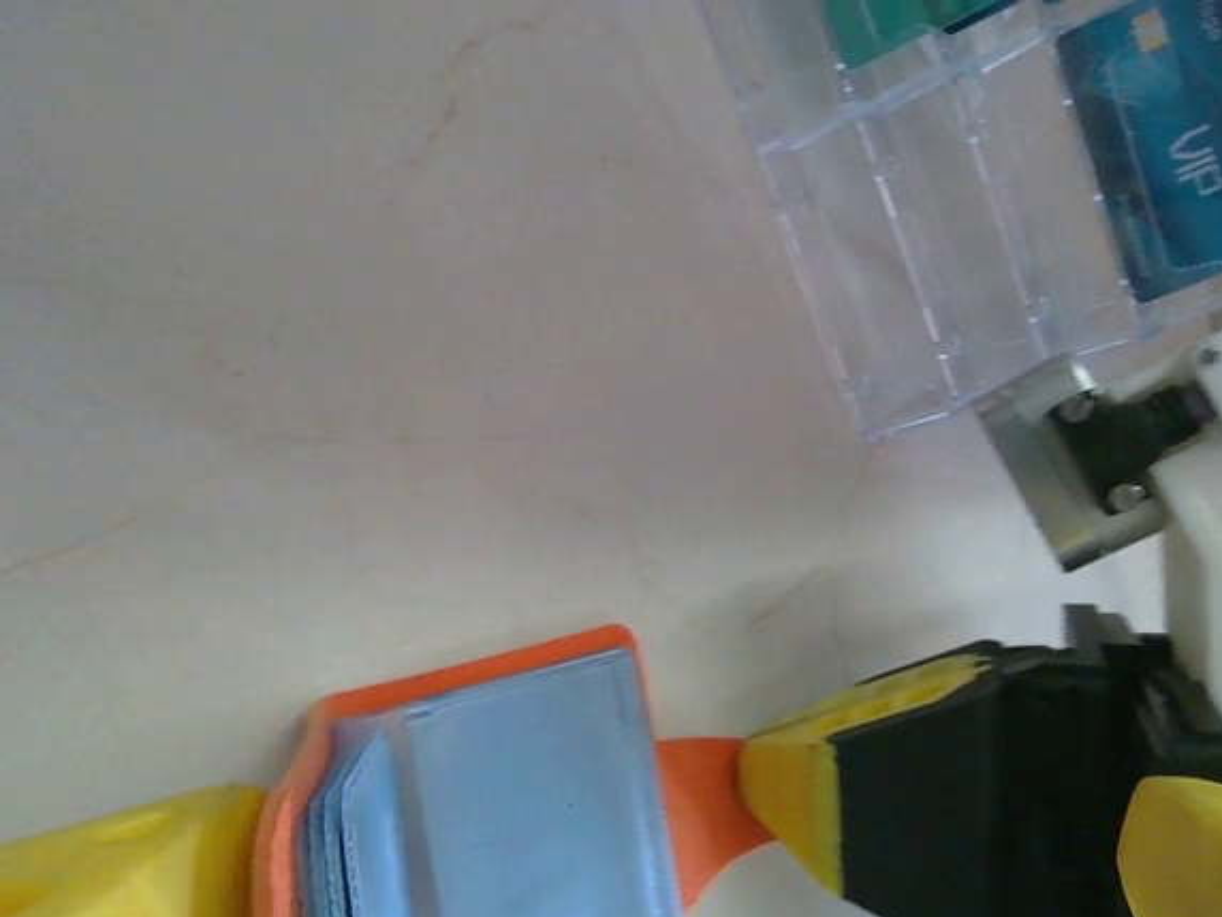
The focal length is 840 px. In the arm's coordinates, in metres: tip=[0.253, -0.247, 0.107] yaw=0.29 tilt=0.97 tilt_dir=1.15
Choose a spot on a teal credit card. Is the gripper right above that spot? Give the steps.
Teal credit card: pixel (1165, 75)
Going straight down, the gripper lands at: (393, 782)
Error right in the picture ≈ 0.196 m
Error up in the picture ≈ 0.201 m
Picture right, in the arm's axes = (cos(yaw), sin(yaw)) = (cos(0.29), sin(0.29)) = (0.958, 0.286)
Picture up, in the arm's axes = (-sin(yaw), cos(yaw)) = (-0.286, 0.958)
Move = error right × picture right + error up × picture up = 0.196 × (0.958, 0.286) + 0.201 × (-0.286, 0.958) = (0.130, 0.249) m
New position = tip + move = (0.253, -0.247) + (0.130, 0.249) = (0.383, 0.002) m
Length of the move = √(0.130² + 0.249²) = 0.281 m
Lined up (within 0.02 m)? 0.281 ≥ 0.02, so no
